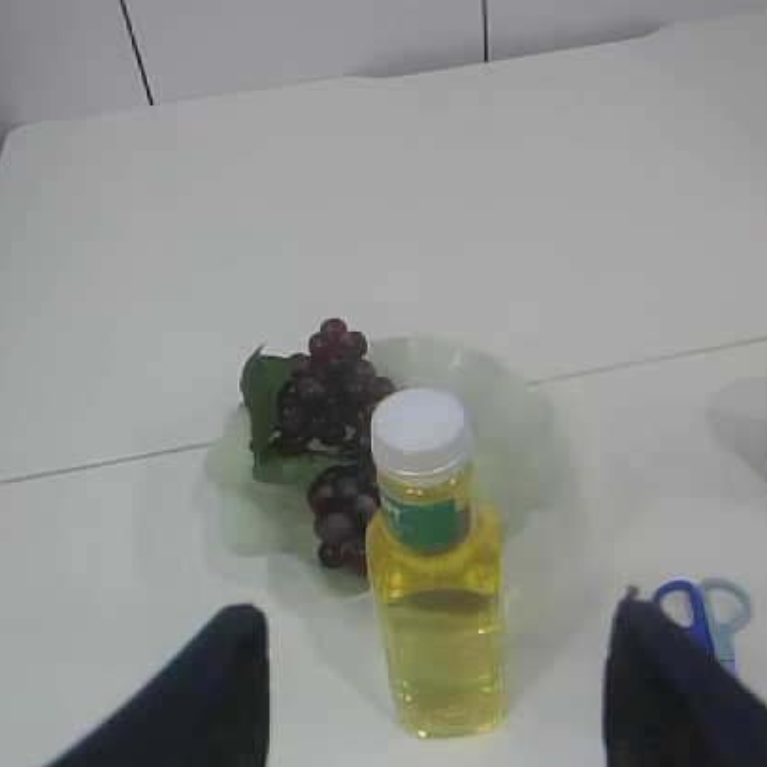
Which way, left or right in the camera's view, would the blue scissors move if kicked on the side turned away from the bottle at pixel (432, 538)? Left.
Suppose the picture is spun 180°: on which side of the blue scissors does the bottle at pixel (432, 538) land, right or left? Right.
